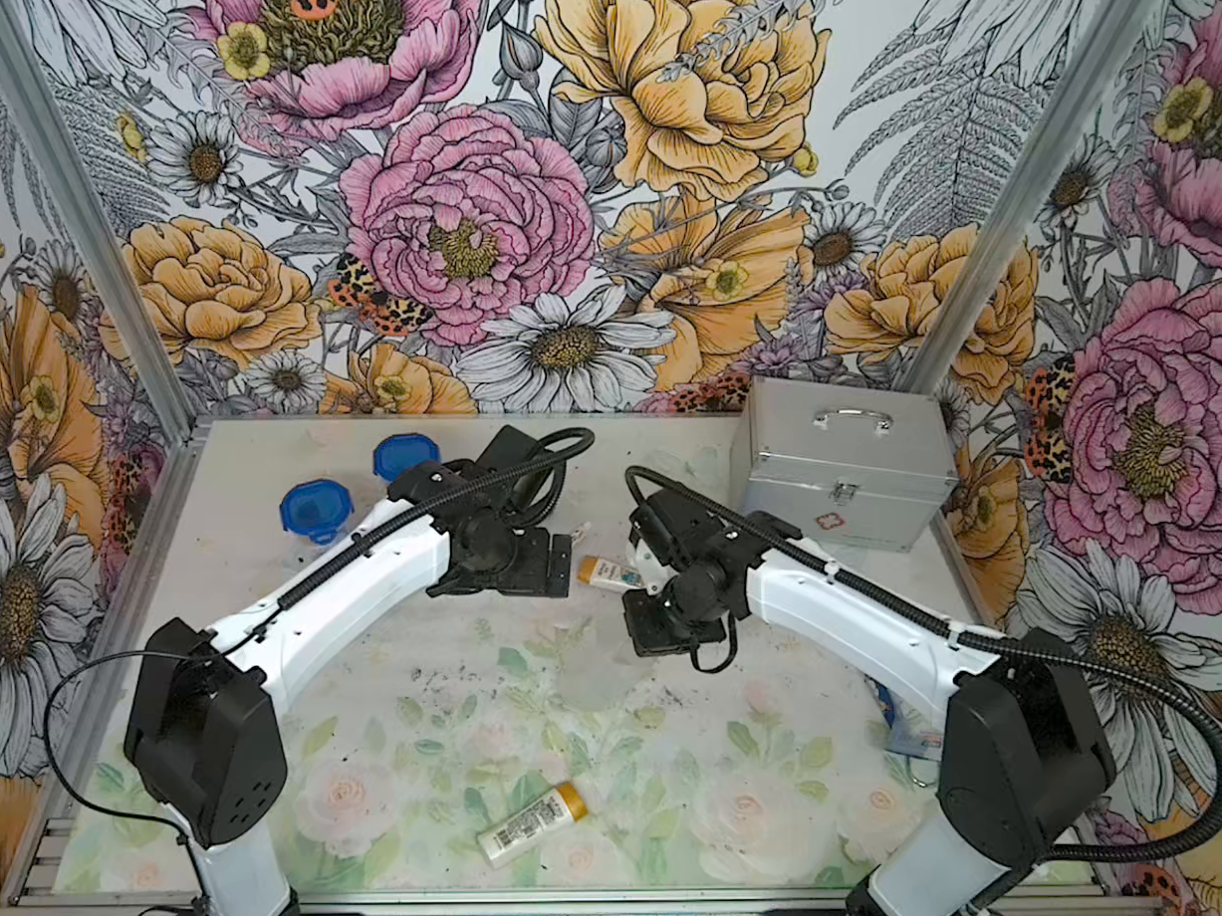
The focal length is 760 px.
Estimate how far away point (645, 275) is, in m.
1.07
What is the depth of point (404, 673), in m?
0.95
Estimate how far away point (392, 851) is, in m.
0.82
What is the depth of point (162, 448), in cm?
123.7
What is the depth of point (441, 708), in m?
0.92
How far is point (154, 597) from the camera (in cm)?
103.3
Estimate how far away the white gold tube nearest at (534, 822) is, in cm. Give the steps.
Physical span ~ 12.3 cm
Opposite edges: (485, 851), (584, 794)
Apparent span = sqrt((584 - 485)**2 + (851 - 794)**2) = 114 px
Depth = focal length * physical span / apparent span = 760 * 12.3 / 114 = 82.0 cm
